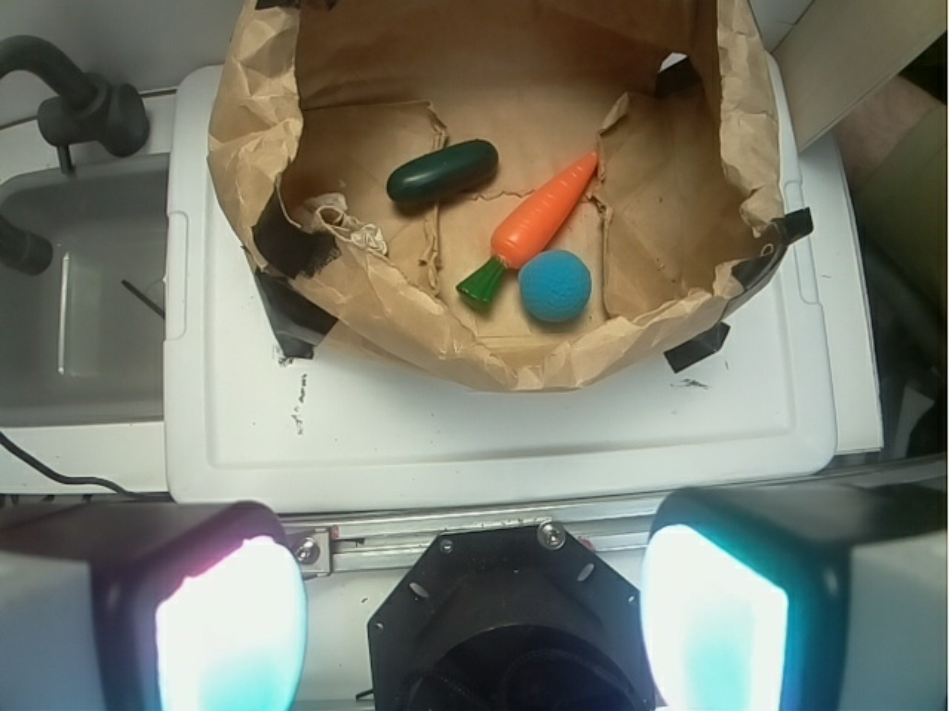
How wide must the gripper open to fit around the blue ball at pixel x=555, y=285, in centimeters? 3.8 centimeters.
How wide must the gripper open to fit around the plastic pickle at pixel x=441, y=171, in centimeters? 2.8 centimeters.
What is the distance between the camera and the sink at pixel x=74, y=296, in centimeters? 30.8 centimeters.
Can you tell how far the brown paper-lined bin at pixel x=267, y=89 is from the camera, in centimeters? 19.7 centimeters.
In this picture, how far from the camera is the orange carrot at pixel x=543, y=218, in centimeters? 28.4 centimeters.
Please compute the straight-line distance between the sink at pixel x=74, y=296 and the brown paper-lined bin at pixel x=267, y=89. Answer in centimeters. 21.7 centimeters.
